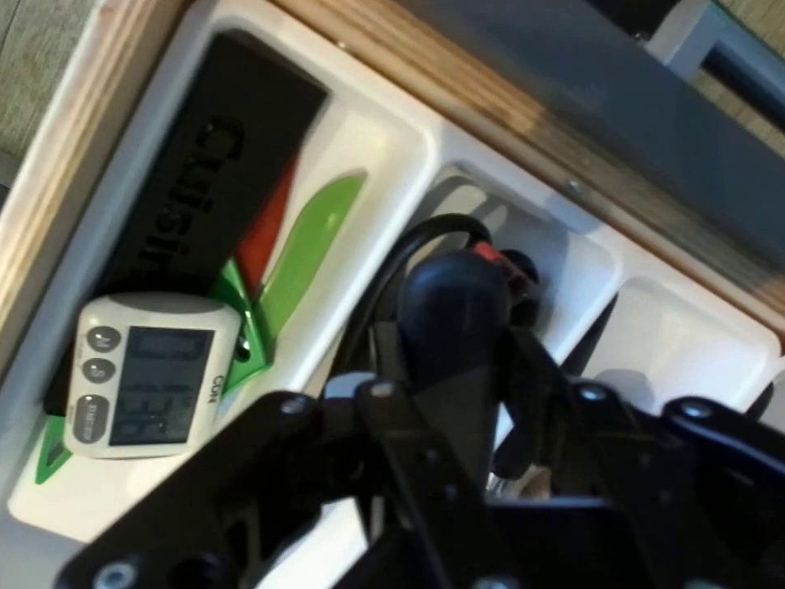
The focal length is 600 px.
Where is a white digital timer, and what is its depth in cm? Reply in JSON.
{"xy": [156, 338], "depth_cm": 23.9}
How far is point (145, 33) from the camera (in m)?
0.163
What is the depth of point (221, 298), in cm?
25.6
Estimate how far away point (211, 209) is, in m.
0.234
